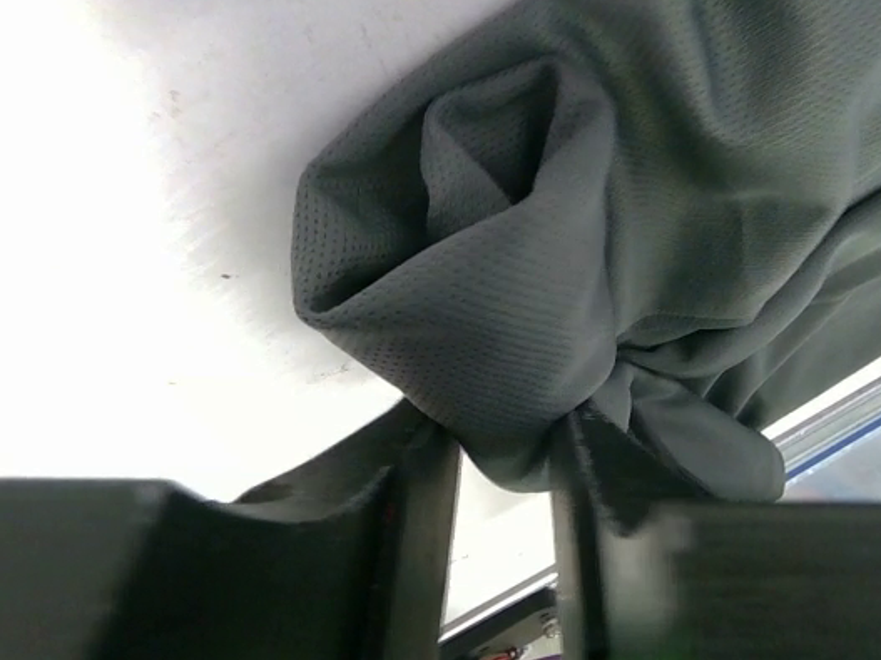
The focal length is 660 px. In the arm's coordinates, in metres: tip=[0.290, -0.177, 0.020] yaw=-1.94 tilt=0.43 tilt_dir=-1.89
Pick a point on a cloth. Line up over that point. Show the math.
Cloth: at (681, 191)
Where the gripper would land: (486, 334)
Offset right in the image ≈ 0.039 m
Offset up in the image ≈ 0.041 m
Image right, in the arm's axes = (cos(yaw), sin(yaw)) = (cos(-1.94), sin(-1.94)) = (-0.361, -0.933)
Image up, in the arm's axes = (-sin(yaw), cos(yaw)) = (0.933, -0.361)
Move = offset right × image right + offset up × image up = 0.039 × (-0.361, -0.933) + 0.041 × (0.933, -0.361) = (0.024, -0.051) m
Goal = tip + move = (0.290, -0.177) + (0.024, -0.051) = (0.314, -0.228) m
Length of the move = √(0.024² + (-0.051)²) = 0.056 m
Lined up already (within 0.02 m)? 0.056 ≥ 0.02, so no
